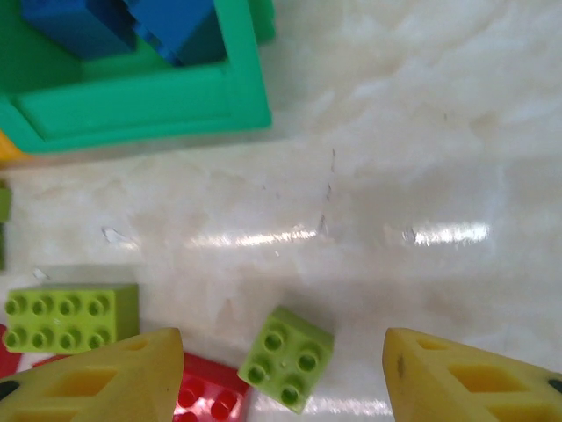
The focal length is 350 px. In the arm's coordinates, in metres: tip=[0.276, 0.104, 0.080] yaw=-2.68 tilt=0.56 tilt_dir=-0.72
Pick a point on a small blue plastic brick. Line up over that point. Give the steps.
Small blue plastic brick: pixel (92, 28)
Where the gripper would land: (316, 298)
Error right in the image ≈ -0.100 m
Error up in the image ≈ 0.126 m
Image right, in the arm's axes = (cos(yaw), sin(yaw)) = (cos(-2.68), sin(-2.68)) = (-0.895, -0.445)
Image up, in the arm's axes = (-sin(yaw), cos(yaw)) = (0.445, -0.895)
Move = error right * image right + error up * image up = -0.100 * (-0.895, -0.445) + 0.126 * (0.445, -0.895) = (0.146, -0.068) m
New position = tip + move = (0.276, 0.104) + (0.146, -0.068) = (0.422, 0.036) m
Length of the move = sqrt(0.146^2 + (-0.068)^2) = 0.161 m
Lined up already (within 0.02 m)? 0.161 >= 0.02, so no
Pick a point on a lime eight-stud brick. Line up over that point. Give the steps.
Lime eight-stud brick: pixel (54, 318)
Where the gripper would land: (316, 298)
Error right in the image ≈ -0.129 m
Error up in the image ≈ -0.012 m
Image right, in the arm's axes = (cos(yaw), sin(yaw)) = (cos(-2.68), sin(-2.68)) = (-0.895, -0.445)
Image up, in the arm's axes = (-sin(yaw), cos(yaw)) = (0.445, -0.895)
Move = error right * image right + error up * image up = -0.129 * (-0.895, -0.445) + (-0.012) * (0.445, -0.895) = (0.110, 0.068) m
New position = tip + move = (0.276, 0.104) + (0.110, 0.068) = (0.386, 0.172) m
Length of the move = sqrt(0.110^2 + 0.068^2) = 0.129 m
Lined up already (within 0.02 m)? 0.129 >= 0.02, so no
